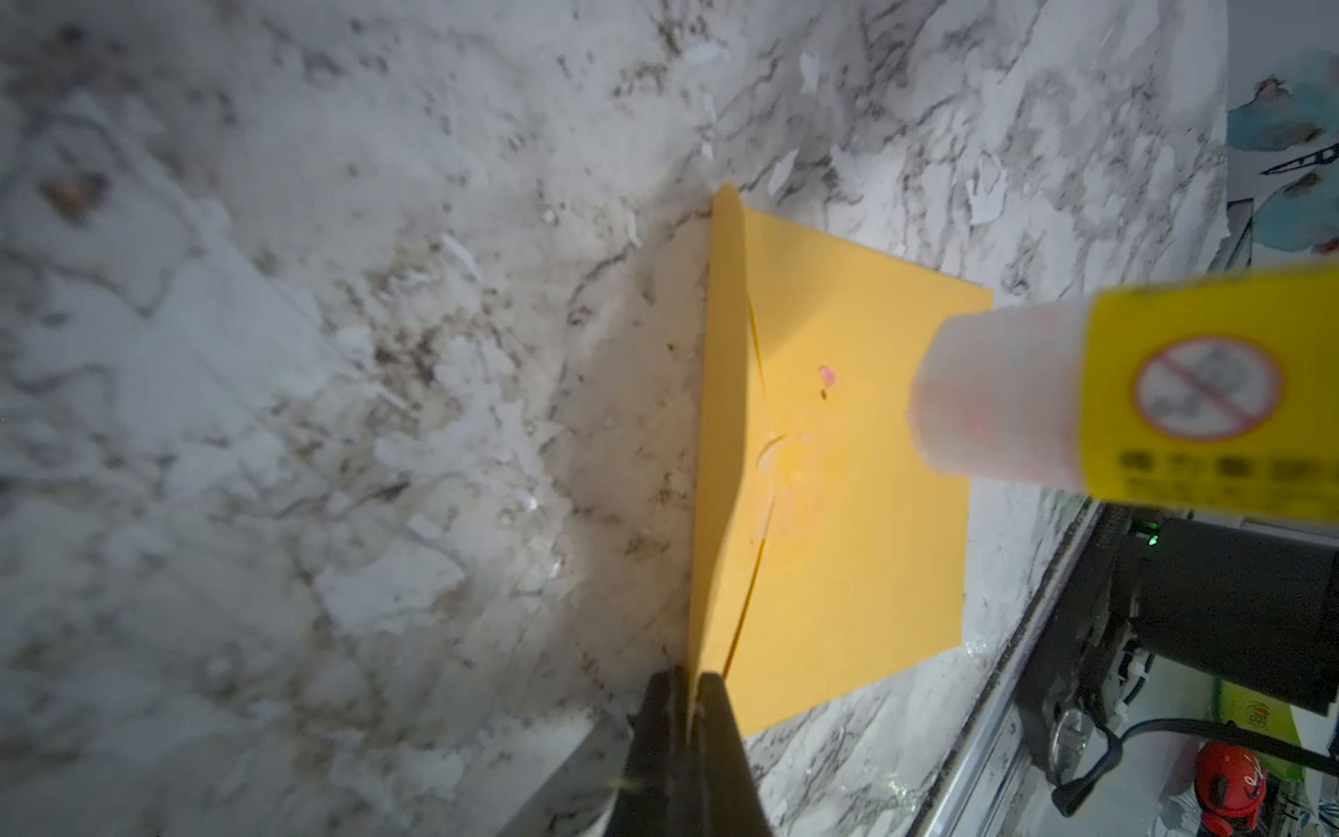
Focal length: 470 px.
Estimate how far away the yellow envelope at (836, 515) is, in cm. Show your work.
Real size ~ 10.7 cm
Edge pixels: (825, 701), (853, 244)
Size in the image = sqrt((853 - 825)**2 + (701 - 244)**2) = 458 px
Depth = focal length * real size / size in the image = 470 * 10.7 / 458 = 11.0 cm
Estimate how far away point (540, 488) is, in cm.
7.7
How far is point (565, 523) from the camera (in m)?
0.080
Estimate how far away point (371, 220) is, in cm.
6.1
